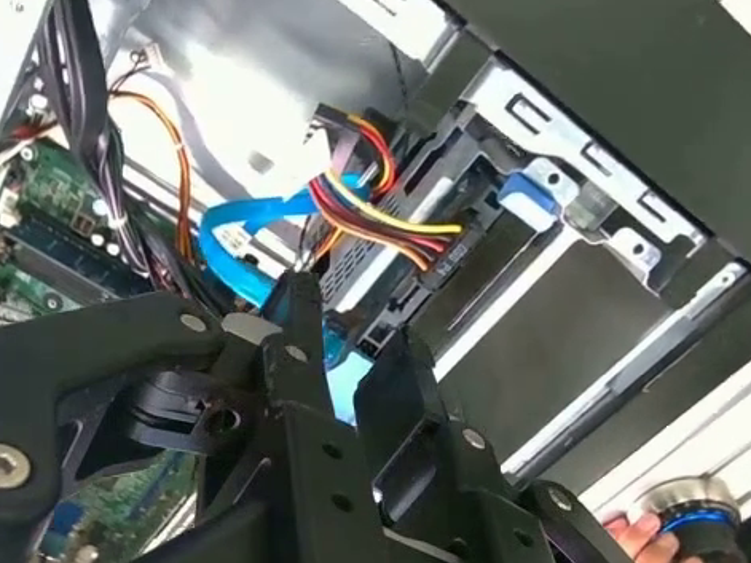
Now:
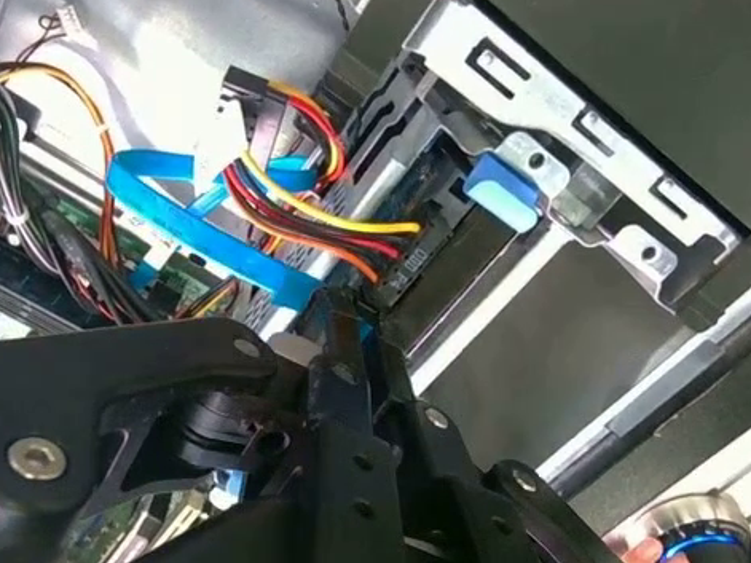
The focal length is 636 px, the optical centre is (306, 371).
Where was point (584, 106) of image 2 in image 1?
[589, 140]
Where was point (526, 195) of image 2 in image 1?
[545, 204]
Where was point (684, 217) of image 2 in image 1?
[664, 221]
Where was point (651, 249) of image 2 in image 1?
[640, 246]
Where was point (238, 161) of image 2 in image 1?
[322, 175]
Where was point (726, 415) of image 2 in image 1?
[699, 375]
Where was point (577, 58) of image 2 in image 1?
[585, 107]
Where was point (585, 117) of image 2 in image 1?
[590, 148]
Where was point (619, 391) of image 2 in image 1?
[616, 357]
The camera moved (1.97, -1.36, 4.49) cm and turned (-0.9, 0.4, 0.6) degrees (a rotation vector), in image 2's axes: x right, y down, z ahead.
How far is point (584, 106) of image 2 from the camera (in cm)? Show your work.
Same point in image 1: (589, 140)
Lens distortion: small
With the camera's turn undone = (589, 140) rotated by (0.9, -0.4, -0.6) degrees = (583, 126)
Shift in y = 126 - 106 = 20 px
Pixels from centre = 126 - 371 = -245 px
Depth = (focal length × move down - pixels from centre × move ahead) / shift = (636 × (-1.36) - (-245) × 4.49) / 20 = (-864.96 - (-1100.05)) / 20 = 235.09 / 20 = 11.8 cm
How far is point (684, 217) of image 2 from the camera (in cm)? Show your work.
Same point in image 1: (664, 221)
Lens distortion: small
With the camera's turn undone = (664, 221) rotated by (0.9, -0.4, -0.6) degrees = (658, 207)
Shift in x = 658 - 684 = -26 px
Pixels from centre = 658 - 306 = 352 px
Depth = (focal length × move right - pixels from centre × move ahead) / shift = (636 × 1.97 - 352 × 4.49) / (-26) = (1252.92 - 1580.48) / (-26) = -327.56 / (-26) = 12.6 cm
